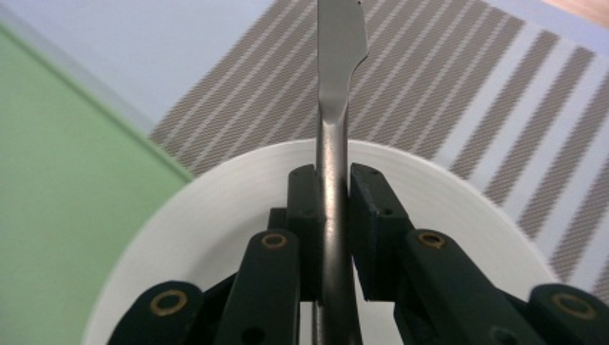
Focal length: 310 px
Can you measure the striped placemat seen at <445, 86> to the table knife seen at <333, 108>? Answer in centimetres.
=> 12.5 centimetres
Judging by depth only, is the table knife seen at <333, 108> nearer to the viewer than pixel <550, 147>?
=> yes
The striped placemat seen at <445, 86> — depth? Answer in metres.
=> 0.197 metres
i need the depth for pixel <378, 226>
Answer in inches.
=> 2.9 inches
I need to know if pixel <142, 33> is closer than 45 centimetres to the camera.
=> yes
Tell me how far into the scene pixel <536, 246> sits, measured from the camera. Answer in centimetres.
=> 16.7 centimetres
